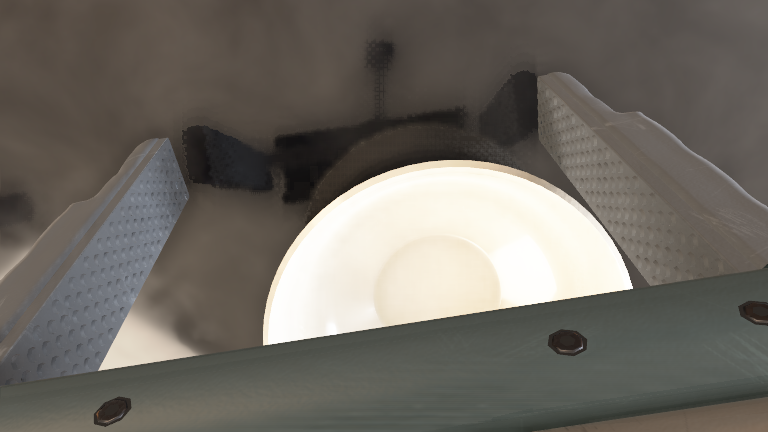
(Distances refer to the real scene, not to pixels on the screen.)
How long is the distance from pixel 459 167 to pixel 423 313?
0.268ft

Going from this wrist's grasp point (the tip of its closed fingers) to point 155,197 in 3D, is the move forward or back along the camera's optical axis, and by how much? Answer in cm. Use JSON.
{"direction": "back", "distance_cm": 2.5}

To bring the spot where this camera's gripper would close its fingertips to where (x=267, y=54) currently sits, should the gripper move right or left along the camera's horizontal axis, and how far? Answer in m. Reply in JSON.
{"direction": "left", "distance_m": 0.034}

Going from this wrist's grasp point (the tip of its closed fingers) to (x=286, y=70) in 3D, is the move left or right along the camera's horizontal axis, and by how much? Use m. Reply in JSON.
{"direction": "left", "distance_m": 0.027}

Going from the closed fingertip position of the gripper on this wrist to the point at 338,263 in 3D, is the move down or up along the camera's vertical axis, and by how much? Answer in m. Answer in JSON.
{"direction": "down", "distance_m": 0.046}

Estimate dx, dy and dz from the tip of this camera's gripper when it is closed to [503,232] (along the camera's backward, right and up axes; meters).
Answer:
(-0.015, 0.055, -0.034)

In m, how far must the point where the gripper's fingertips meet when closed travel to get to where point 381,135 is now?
0.020

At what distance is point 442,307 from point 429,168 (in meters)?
0.080

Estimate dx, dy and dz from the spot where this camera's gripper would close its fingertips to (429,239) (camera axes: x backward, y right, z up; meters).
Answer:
(-0.022, 0.028, -0.037)

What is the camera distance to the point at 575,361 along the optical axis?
70 mm

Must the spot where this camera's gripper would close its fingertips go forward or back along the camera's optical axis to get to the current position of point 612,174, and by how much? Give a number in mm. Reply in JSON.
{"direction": "back", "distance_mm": 62}

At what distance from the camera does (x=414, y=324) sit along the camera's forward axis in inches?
3.15

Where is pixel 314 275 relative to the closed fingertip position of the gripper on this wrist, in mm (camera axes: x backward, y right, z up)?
(-8, -16, -50)

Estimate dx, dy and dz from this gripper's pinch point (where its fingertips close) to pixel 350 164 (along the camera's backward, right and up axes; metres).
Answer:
(-0.021, -0.004, -0.008)

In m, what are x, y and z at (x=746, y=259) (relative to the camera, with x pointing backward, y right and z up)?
(-0.098, 0.062, -0.007)

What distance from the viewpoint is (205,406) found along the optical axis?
0.072 meters

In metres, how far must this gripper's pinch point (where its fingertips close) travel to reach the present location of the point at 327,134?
0.022

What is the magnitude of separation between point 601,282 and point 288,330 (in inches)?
4.29

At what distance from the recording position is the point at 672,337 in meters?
0.071

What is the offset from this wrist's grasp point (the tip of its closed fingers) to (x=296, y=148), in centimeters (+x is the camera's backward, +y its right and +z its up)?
(-1.9, -2.4, -0.1)
